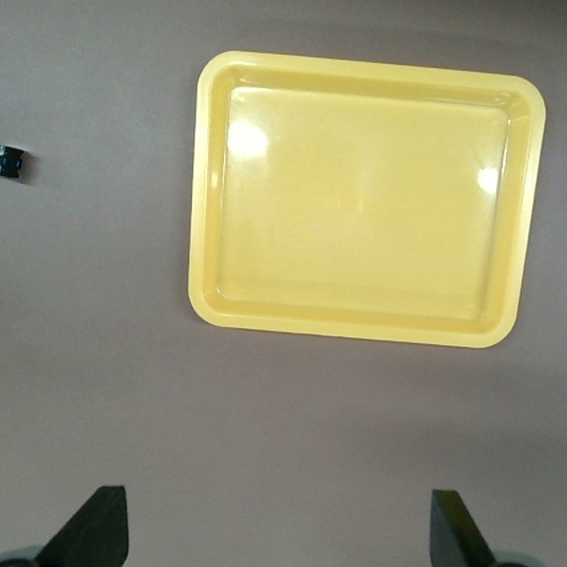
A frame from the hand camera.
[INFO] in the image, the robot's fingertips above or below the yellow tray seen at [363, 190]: below
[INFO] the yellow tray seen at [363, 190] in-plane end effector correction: 0.061 m to the right; 0.142 m up
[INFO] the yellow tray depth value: 0.531 m
